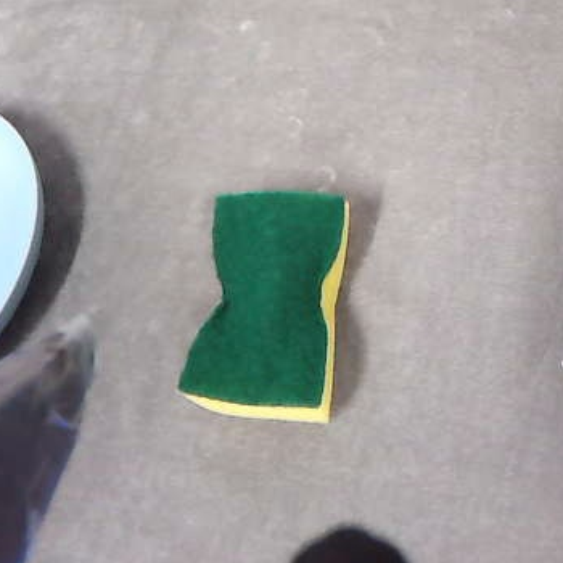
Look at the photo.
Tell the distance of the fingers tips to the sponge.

About 7.4 inches

